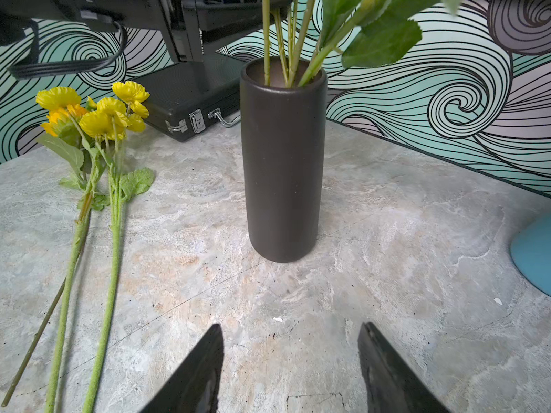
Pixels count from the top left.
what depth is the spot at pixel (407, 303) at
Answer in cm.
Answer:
Maybe 29 cm.
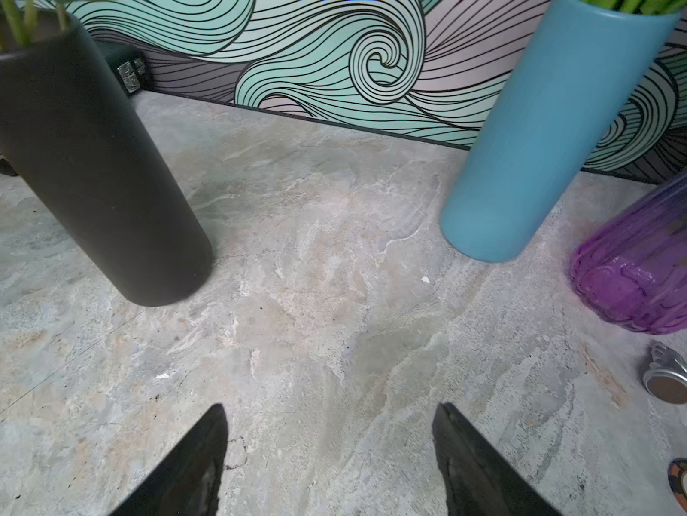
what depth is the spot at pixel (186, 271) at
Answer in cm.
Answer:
Maybe 28 cm.
